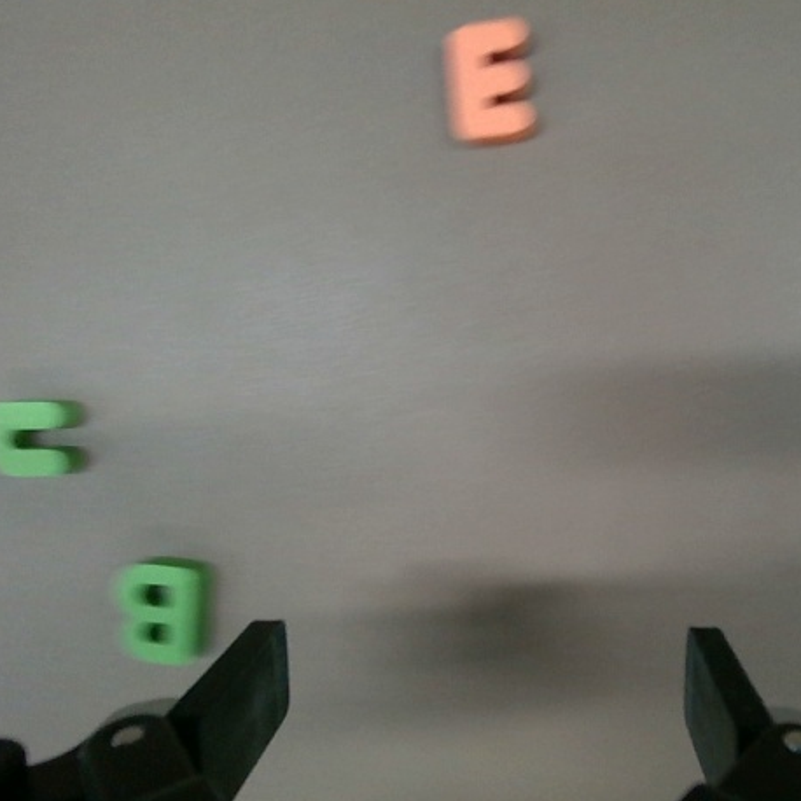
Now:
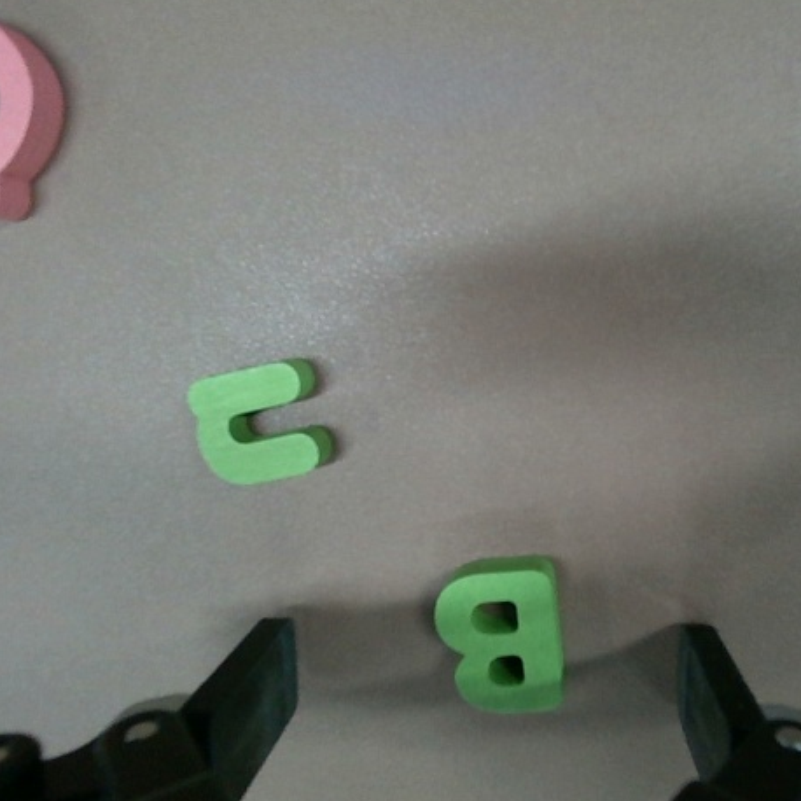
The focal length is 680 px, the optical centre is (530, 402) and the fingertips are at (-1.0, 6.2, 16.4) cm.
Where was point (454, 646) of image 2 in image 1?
[120, 611]
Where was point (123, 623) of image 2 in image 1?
out of view
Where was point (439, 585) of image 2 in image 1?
[122, 568]
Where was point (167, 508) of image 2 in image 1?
out of view
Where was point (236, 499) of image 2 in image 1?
[10, 484]
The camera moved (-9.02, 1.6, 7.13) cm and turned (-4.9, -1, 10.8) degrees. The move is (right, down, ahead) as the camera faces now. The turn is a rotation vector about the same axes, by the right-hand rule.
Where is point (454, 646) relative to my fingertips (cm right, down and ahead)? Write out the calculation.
Same point in image 1: (120, 611)
Lens distortion: small
Corrected for the turn = (120, 611) rotated by (4.9, 1, -10.8) degrees = (186, 616)
Parallax in x = 186 - 454 = -268 px
Pixels from centre = 186 - 530 = -344 px
Depth = (focal length * move right - pixels from centre * move ahead) / parallax = (680 * (-9.02) - (-344) * 7.13) / (-268) = (-6133.6 - (-2452.72)) / (-268) = -3680.88 / (-268) = 13.7 cm
Right of the camera = (x - centre x) * depth / focal length = (454 - 530) * 13.7 / 680 = -1.5 cm
Down from the camera = (y - centre y) * depth / focal length = (646 - 402) * 13.7 / 680 = 4.9 cm
From the fingertips = (right, down, depth) - fingertips = (-1.5, 4.9, 13.7) - (-1.0, 6.2, 16.4) = (-0.5, -1.3, -2.7) cm
If I closed now, would that point be between the fingertips? maybe
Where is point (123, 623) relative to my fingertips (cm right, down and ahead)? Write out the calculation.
Same point in image 1: out of view, so can't triangulate
Depth ≈ 15.2 cm
Right of the camera = (x - centre x) * depth / focal length = (123 - 530) * 15.2 / 680 = -9.1 cm
Down from the camera = (y - centre y) * depth / focal length = (623 - 402) * 15.2 / 680 = 4.9 cm
From the fingertips = (right, down, depth) - fingertips = (-9.1, 4.9, 15.2) - (-1.0, 6.2, 16.4) = (-8.1, -1.3, -1.2) cm
If I closed now, would that point be between the fingertips? no
